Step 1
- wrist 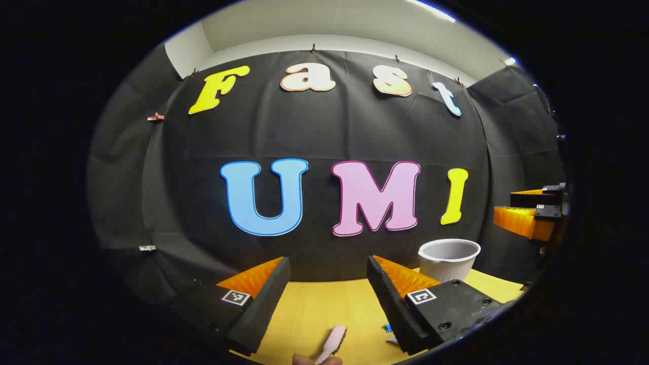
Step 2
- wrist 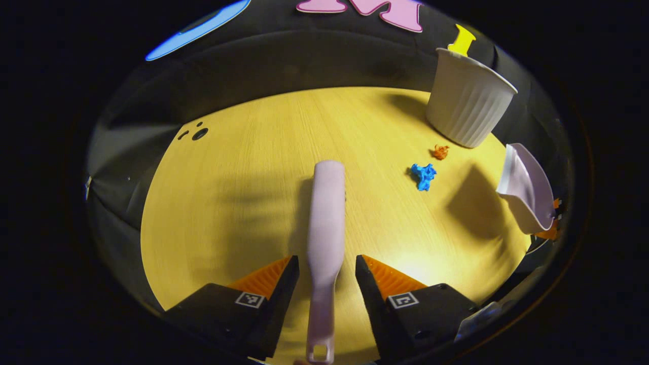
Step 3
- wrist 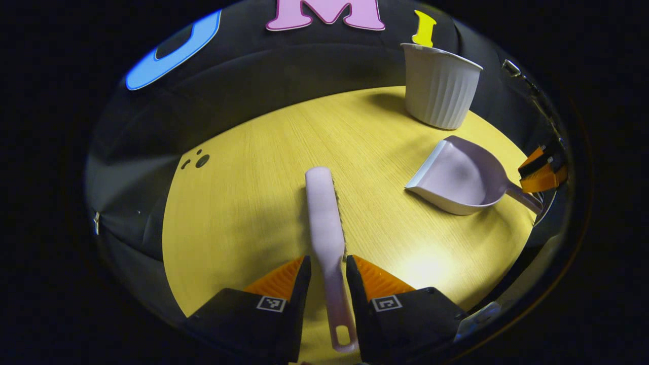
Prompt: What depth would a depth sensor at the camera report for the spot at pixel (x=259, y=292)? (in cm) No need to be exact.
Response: Its depth is about 8 cm.

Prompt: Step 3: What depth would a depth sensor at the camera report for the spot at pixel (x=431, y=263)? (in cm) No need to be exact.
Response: It's roughly 15 cm from the lens.

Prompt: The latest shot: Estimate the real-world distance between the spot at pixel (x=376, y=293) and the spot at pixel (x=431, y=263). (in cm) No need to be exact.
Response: Roughly 12 cm.

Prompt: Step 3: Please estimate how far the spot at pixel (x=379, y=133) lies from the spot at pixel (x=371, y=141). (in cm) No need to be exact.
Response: Roughly 4 cm in a straight line.

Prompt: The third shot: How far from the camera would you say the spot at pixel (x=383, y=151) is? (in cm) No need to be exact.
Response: About 26 cm from the camera.

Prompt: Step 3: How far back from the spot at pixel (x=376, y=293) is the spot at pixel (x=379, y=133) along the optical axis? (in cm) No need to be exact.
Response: The spot at pixel (x=379, y=133) sits 21 cm further back.

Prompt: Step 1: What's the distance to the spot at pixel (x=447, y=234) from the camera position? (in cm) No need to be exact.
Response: 52 cm.

